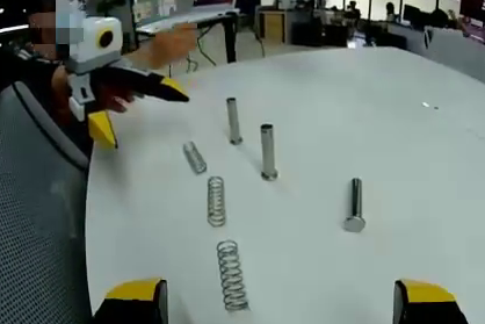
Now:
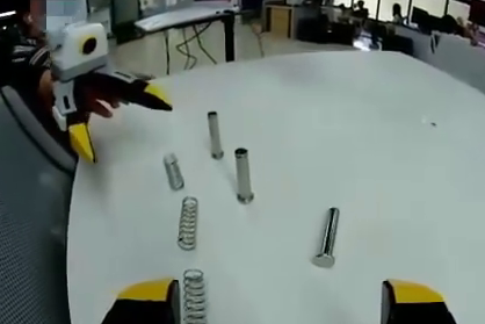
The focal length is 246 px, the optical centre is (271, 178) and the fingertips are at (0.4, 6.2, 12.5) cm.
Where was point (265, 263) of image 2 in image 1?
[296, 231]
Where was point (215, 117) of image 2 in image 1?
[234, 103]
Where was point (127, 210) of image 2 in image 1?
[149, 196]
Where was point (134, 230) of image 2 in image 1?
[158, 213]
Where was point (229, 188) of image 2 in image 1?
[252, 168]
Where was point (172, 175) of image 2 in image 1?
[193, 160]
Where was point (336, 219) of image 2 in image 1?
[360, 187]
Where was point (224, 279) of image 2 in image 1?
[256, 251]
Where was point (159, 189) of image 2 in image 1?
[181, 175]
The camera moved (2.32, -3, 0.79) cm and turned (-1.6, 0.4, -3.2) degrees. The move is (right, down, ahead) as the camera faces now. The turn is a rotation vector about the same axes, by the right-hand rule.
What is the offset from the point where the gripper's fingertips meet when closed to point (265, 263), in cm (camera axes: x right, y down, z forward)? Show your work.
Match in image 1: (296, 231)
Lens distortion: small
Without the rotation = (296, 231) rotated by (1.6, -0.4, 3.2) degrees = (291, 225)
Shift in y = 225 - 263 = -38 px
Pixels from centre = 225 - 178 = 47 px
Depth = (focal length × move down - pixels from centre × move ahead) / shift = (246 × (-3) - 47 × 0.79) / (-38) = (-738 - 37.13) / (-38) = -775.13 / (-38) = 20.4 cm
Right of the camera ≈ -0.6 cm
Down from the camera ≈ 7.4 cm
From the fingertips = (right, down, depth) - fingertips = (-0.6, 7.4, 20.4) - (0.4, 6.2, 12.5) = (-1.0, 1.2, 7.9) cm
Between the fingers? no
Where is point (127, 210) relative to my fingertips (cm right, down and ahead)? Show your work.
Match in image 1: (149, 196)
Lens distortion: too large to triangulate
Depth ≈ 23.4 cm
Right of the camera ≈ -15.8 cm
Down from the camera ≈ 3.6 cm
From the fingertips = (right, down, depth) - fingertips = (-15.8, 3.6, 23.4) - (0.4, 6.2, 12.5) = (-16.2, -2.6, 10.9) cm
Between the fingers? no
